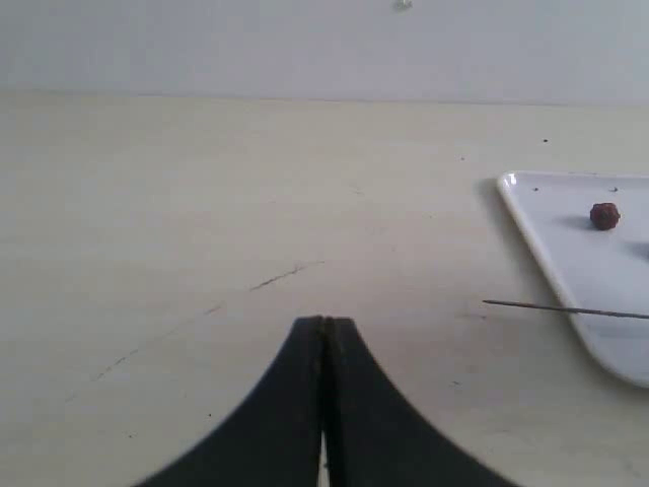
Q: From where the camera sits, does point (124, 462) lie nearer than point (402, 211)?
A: Yep
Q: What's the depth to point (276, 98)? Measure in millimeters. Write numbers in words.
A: Six hundred sixty-nine millimetres
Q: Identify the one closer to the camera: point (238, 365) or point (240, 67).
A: Point (238, 365)
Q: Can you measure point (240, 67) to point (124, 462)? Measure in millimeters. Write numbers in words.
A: Four hundred ninety-seven millimetres
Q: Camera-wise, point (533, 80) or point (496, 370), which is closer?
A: Point (496, 370)
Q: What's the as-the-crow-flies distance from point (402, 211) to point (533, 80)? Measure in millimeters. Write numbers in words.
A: Three hundred forty-nine millimetres
